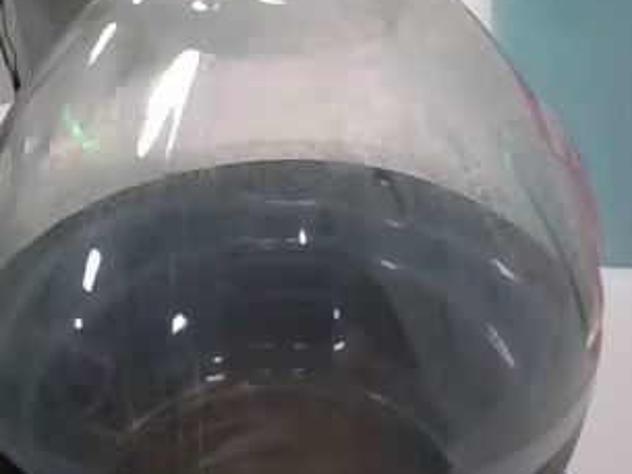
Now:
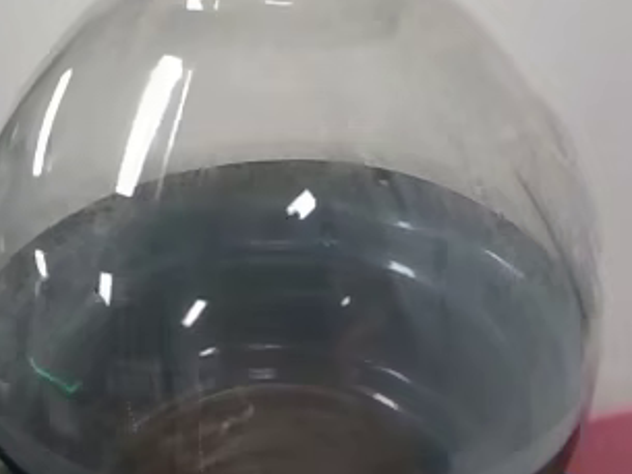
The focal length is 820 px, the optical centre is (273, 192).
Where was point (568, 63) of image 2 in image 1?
out of view
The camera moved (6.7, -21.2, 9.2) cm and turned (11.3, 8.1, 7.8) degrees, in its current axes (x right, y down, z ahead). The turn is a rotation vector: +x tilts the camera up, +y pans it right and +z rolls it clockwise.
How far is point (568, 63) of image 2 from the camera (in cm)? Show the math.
In image 1: out of view, so can't triangulate
Estimated depth ≈ 37.8 cm
